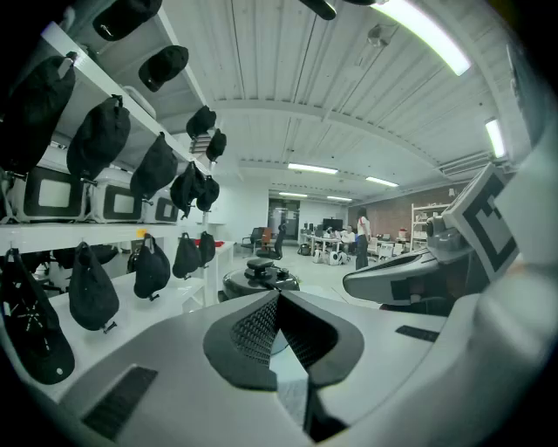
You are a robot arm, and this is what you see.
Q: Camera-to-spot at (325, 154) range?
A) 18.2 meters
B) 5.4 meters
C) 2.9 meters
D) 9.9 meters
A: C
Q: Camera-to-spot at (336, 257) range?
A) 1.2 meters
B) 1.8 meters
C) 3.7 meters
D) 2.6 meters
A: C
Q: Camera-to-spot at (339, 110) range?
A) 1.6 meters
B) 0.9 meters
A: A
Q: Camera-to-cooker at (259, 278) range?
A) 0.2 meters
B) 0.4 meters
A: B
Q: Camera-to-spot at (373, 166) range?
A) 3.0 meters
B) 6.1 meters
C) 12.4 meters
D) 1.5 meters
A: A
